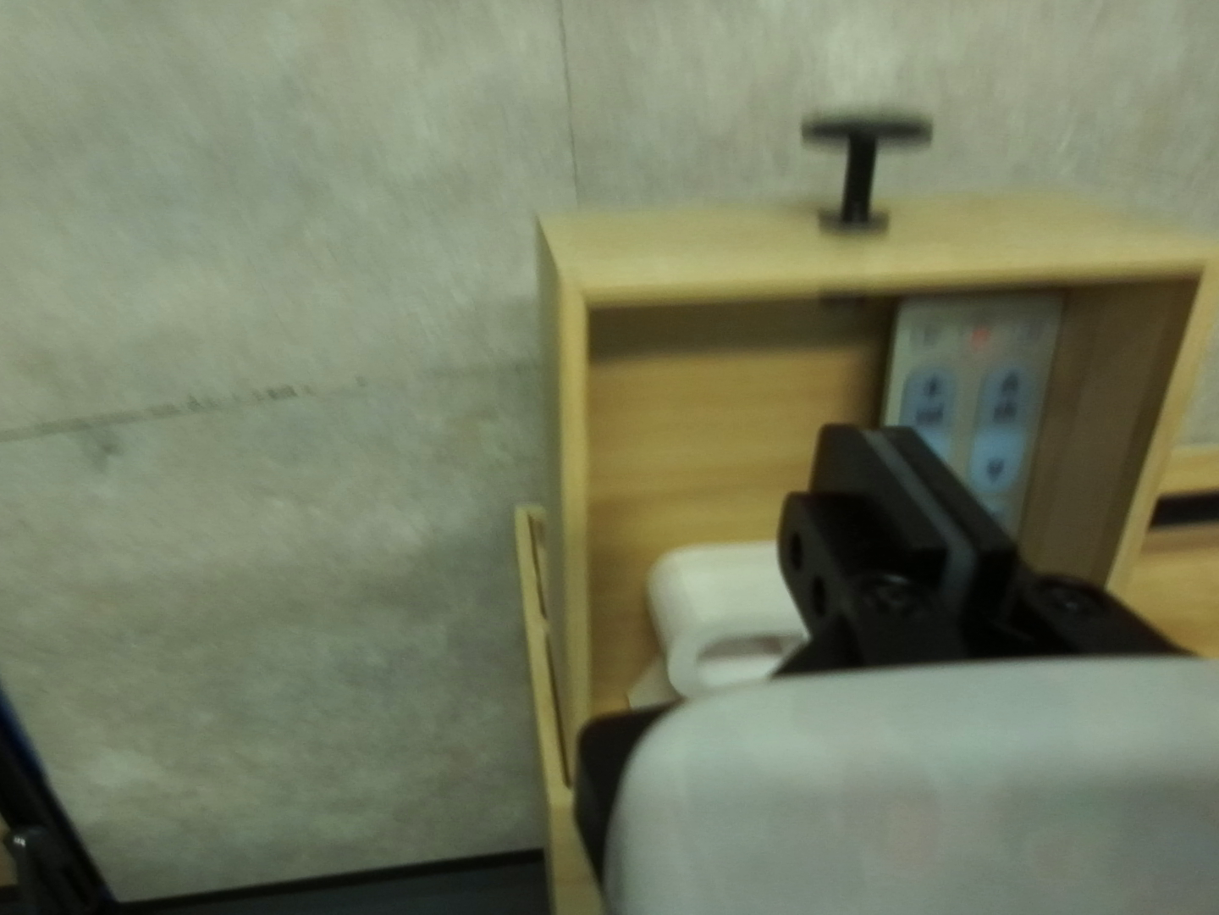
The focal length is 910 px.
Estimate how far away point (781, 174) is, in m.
0.335
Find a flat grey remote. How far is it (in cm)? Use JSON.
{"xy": [973, 382], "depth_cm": 26.3}
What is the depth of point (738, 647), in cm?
29.4
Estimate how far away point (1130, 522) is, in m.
0.240
